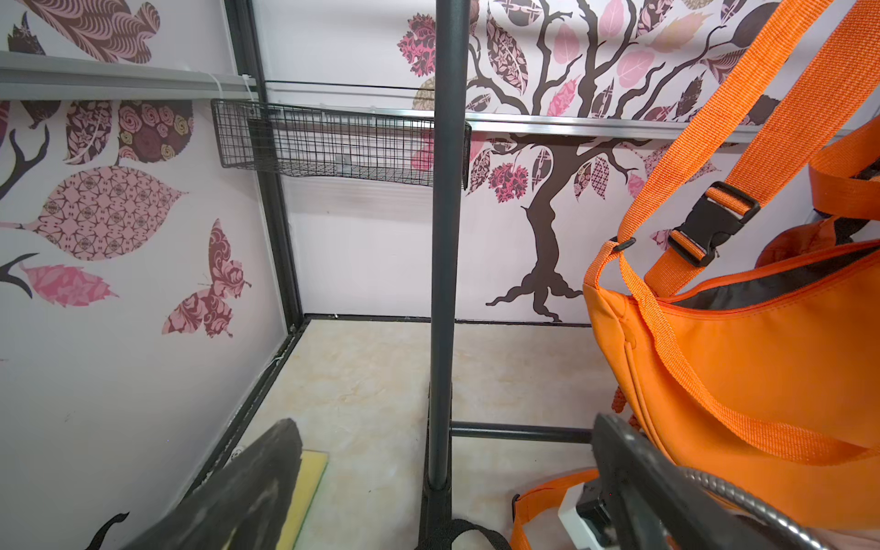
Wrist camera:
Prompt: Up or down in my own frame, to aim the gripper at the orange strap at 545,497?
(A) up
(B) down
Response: (B)

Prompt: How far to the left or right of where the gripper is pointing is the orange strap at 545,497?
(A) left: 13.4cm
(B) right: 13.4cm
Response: (B)

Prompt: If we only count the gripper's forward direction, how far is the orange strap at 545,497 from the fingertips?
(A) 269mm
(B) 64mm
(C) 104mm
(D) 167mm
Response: (D)

